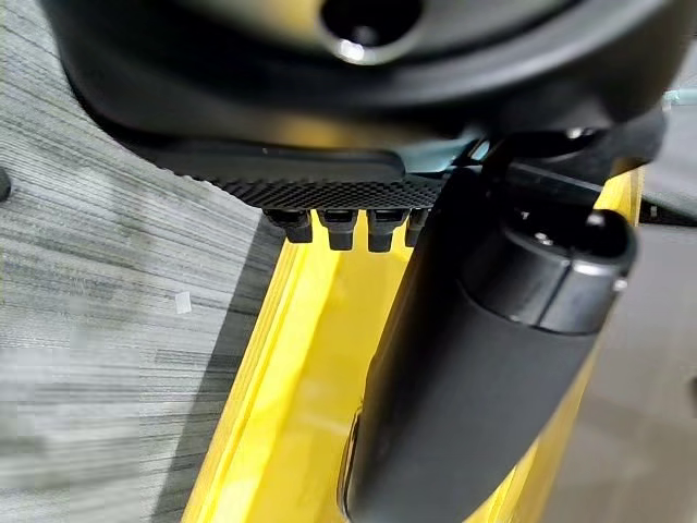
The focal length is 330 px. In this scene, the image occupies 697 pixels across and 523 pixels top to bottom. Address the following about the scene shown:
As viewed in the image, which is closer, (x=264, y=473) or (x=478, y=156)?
(x=478, y=156)

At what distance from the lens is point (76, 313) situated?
19.90 inches

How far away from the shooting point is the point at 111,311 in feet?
1.763

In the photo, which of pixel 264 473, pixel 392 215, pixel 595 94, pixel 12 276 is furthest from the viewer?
pixel 264 473

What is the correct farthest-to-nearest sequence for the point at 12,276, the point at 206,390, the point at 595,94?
the point at 206,390, the point at 12,276, the point at 595,94

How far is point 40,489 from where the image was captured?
52.1 cm

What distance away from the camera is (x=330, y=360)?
641 millimetres

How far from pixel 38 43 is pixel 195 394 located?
61.0 centimetres

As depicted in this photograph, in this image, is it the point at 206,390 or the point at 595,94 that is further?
the point at 206,390

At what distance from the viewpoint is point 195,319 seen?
0.641 metres

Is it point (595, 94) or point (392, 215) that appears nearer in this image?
point (595, 94)

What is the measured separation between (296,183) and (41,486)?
760 millimetres

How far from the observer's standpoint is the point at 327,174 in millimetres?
72

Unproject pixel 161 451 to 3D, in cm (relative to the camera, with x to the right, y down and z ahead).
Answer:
(-40.5, 34.5, 65.9)

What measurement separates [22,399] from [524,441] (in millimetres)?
693

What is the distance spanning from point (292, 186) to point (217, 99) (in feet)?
0.129

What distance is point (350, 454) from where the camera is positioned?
0.392ft

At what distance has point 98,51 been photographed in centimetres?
4.5

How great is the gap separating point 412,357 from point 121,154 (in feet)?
1.951

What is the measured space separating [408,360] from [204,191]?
2.013 ft

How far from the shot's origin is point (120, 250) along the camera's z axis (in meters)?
0.524

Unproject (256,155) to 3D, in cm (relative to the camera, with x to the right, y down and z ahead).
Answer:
(-2.1, -2.4, 6.4)

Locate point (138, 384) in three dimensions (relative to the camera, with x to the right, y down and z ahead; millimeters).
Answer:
(-408, 191, 596)
